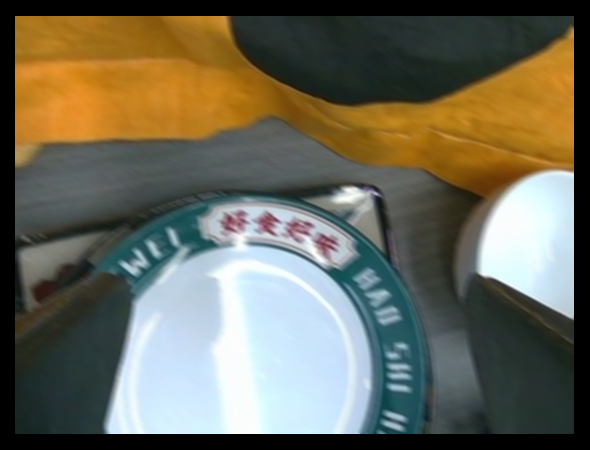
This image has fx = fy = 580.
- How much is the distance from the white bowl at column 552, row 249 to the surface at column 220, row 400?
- About 23.6 cm
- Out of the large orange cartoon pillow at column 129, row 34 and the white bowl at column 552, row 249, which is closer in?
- The large orange cartoon pillow
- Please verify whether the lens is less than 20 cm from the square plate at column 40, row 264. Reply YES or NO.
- NO
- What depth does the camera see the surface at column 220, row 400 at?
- About 31.3 cm
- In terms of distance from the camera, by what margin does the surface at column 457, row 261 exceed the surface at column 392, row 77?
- About 7.5 cm
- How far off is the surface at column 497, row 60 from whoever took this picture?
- About 27.5 cm
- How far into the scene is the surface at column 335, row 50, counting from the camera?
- About 25.8 cm
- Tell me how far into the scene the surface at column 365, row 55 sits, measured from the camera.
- About 26.1 cm
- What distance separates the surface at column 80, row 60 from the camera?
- About 28.1 cm
